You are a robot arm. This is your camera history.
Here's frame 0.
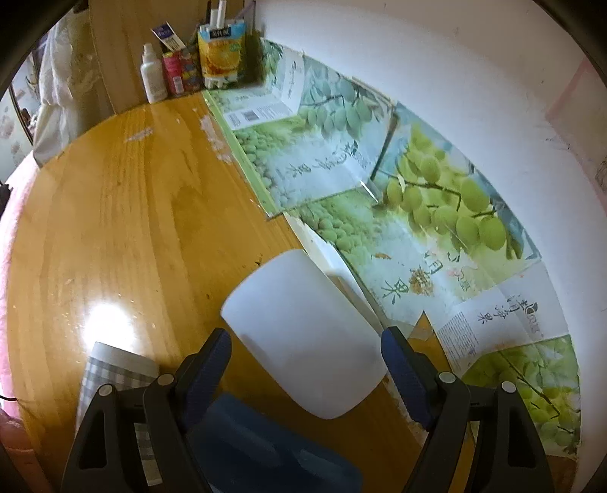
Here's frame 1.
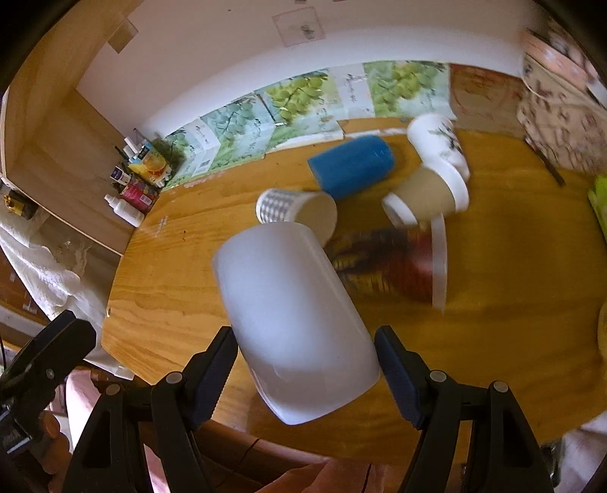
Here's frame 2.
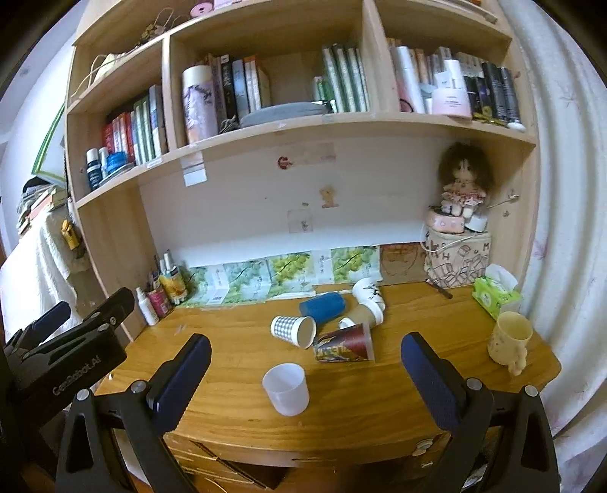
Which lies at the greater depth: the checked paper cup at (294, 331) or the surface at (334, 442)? the checked paper cup at (294, 331)
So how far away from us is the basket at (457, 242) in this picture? about 53.9 cm
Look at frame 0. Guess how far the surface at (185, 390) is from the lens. about 6.5 cm
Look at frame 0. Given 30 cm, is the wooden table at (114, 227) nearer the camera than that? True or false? true
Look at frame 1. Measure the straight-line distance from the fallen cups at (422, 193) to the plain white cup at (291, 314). about 18.7 cm
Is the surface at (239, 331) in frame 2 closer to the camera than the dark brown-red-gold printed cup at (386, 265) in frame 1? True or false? false
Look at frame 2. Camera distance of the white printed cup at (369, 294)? about 55.1 cm
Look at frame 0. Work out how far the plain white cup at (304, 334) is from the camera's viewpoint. about 11.8 cm
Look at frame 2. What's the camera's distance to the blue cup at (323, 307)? about 54.7 cm
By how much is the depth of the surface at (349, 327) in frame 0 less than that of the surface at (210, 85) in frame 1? 21.2 cm
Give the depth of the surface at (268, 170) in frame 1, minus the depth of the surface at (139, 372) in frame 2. -5.9 cm
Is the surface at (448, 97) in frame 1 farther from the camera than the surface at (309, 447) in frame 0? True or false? true
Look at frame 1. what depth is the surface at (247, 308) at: about 9.5 cm
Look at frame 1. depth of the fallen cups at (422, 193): about 20.3 cm
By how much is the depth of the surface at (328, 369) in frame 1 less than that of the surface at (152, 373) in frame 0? 2.4 cm
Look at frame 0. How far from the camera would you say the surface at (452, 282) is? about 17.8 cm
